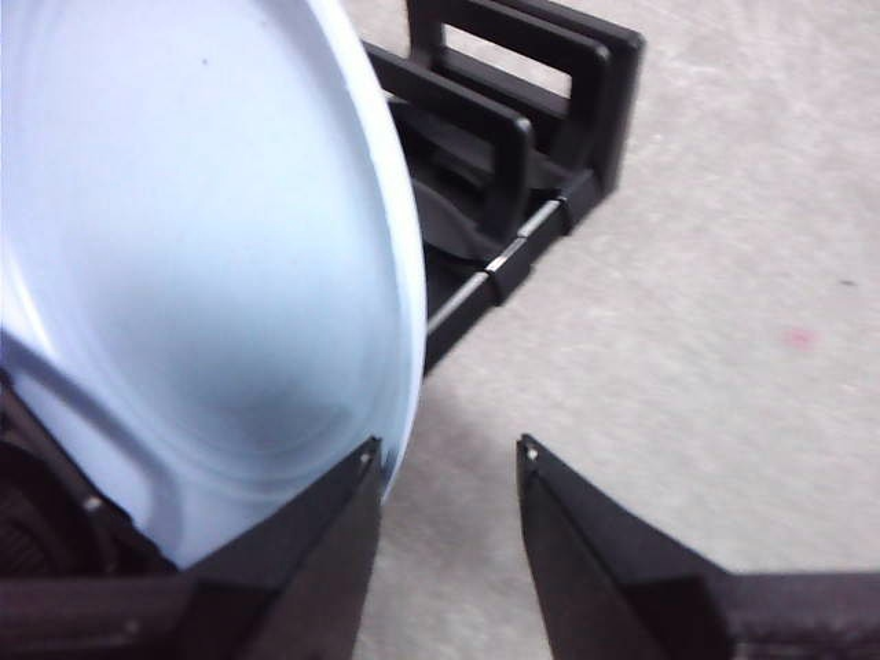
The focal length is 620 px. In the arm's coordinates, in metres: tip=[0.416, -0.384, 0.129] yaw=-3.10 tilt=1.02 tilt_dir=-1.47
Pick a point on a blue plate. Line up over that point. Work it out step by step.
Blue plate: pixel (208, 263)
Where the gripper would land: (486, 614)
Error right in the picture ≈ -0.061 m
Error up in the picture ≈ 0.057 m
Picture right, in the arm's axes = (cos(yaw), sin(yaw)) = (cos(-3.10), sin(-3.10)) = (-0.999, -0.042)
Picture up, in the arm's axes = (-sin(yaw), cos(yaw)) = (0.042, -0.999)
Move = error right × picture right + error up × picture up = -0.061 × (-0.999, -0.042) + 0.057 × (0.042, -0.999) = (0.063, -0.054) m
New position = tip + move = (0.416, -0.384) + (0.063, -0.054) = (0.479, -0.438) m
Length of the move = √(0.063² + (-0.054)²) = 0.083 m
Lined up before the move (within 0.02 m)? 0.083 ≥ 0.02, so no
